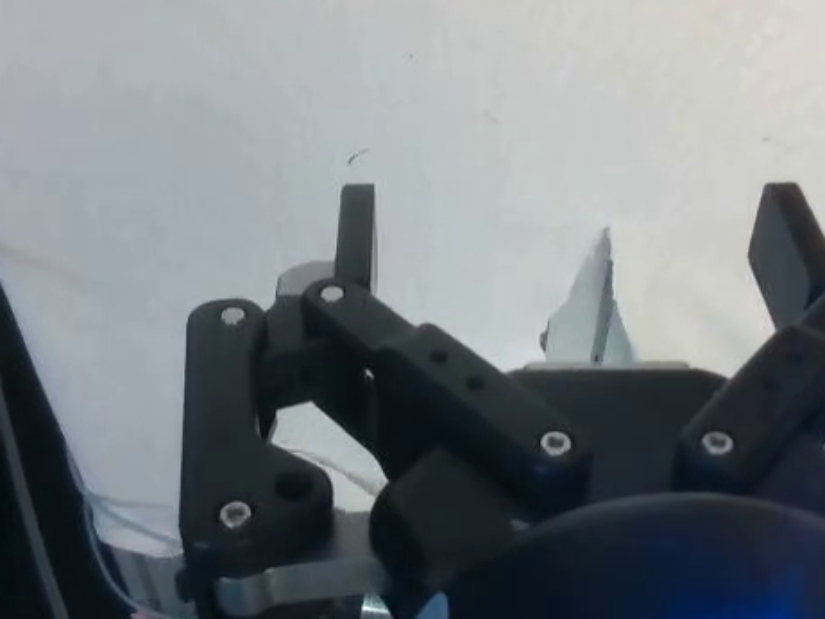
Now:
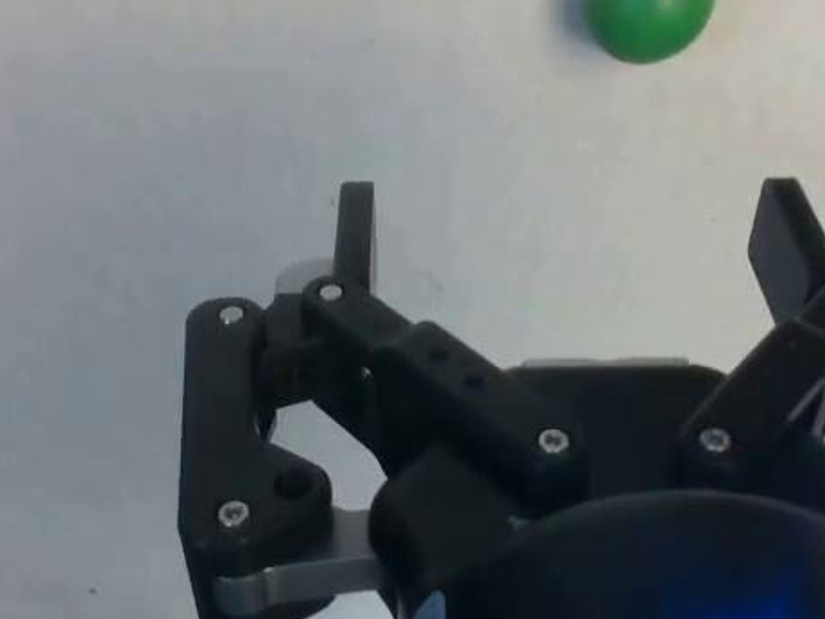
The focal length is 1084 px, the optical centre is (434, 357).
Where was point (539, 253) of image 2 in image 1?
[578, 94]
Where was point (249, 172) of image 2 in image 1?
[348, 32]
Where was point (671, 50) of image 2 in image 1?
out of view
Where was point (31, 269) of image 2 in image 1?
[173, 111]
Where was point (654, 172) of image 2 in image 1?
[672, 27]
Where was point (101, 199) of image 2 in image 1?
[230, 55]
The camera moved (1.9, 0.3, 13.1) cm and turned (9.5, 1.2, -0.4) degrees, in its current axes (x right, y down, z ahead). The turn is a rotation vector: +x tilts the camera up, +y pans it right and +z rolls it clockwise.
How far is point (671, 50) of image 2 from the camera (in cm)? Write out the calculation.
In image 1: out of view, so can't triangulate
Estimated depth ≈ 36.8 cm
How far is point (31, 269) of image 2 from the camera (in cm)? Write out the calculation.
In image 1: (173, 111)
Lens distortion: small
With the camera's turn undone = (173, 111) rotated by (-9.5, -1.2, 0.4) degrees = (156, 292)
Parallax in x = 156 - 31 = 125 px
Pixels from centre = 156 - 434 = -278 px
Depth = (focal length · move right - pixels from centre · move ahead) / parallax = (1084 · 1.9 - (-278) · 13.1) / 125 = (2059.6 - (-3641.8)) / 125 = 5701.4 / 125 = 45.6 cm
